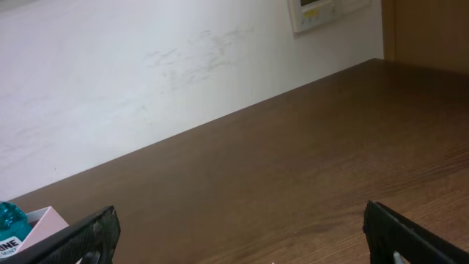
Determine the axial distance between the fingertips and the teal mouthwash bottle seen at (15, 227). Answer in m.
Ignoring sideways offset, the teal mouthwash bottle seen at (15, 227) is ahead of the fingertips along the approach axis by 0.129m.
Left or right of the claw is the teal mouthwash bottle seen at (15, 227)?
Compared with the jaws, the teal mouthwash bottle seen at (15, 227) is off to the left.
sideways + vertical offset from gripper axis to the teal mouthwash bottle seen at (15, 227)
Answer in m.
In the gripper's own frame, pointing the fingers straight at the teal mouthwash bottle seen at (15, 227) calls for a shift of 0.252m to the left and 0.144m down.
